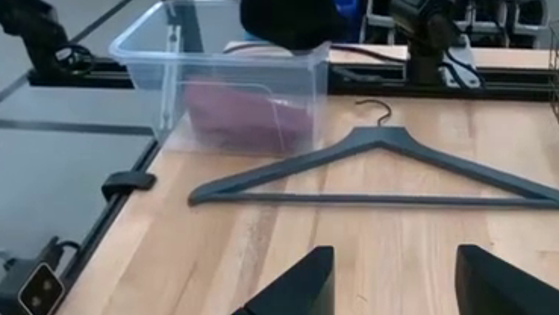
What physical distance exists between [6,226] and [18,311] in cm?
171.8

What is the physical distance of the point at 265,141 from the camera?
64.9 cm

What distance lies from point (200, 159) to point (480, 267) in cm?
60.7

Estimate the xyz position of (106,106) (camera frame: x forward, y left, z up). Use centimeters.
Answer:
(267.7, 87.6, 25.7)

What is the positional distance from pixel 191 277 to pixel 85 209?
5.362 feet

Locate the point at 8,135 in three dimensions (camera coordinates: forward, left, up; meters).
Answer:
(2.536, 1.283, 0.099)

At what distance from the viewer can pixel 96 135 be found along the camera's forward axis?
8.066 feet

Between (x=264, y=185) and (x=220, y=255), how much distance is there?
4.63 inches

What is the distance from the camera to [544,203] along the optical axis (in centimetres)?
52.5

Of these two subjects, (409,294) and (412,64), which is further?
(412,64)

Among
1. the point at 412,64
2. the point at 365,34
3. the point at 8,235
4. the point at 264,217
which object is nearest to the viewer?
the point at 264,217

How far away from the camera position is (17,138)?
250.2 centimetres

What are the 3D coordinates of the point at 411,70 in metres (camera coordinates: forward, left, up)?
(0.745, -0.205, 0.135)

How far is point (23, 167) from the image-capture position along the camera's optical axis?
229.0 cm

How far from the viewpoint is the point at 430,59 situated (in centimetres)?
72.1

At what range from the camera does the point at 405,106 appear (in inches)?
28.87

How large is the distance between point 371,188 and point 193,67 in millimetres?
255

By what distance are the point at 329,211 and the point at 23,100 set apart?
2682 millimetres

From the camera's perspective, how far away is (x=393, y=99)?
75.3 centimetres

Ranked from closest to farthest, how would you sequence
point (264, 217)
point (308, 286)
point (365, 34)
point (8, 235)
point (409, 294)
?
point (308, 286)
point (409, 294)
point (264, 217)
point (8, 235)
point (365, 34)

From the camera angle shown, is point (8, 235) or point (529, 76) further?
point (8, 235)

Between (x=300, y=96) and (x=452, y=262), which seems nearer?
(x=452, y=262)

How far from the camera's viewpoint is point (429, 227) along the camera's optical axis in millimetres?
523
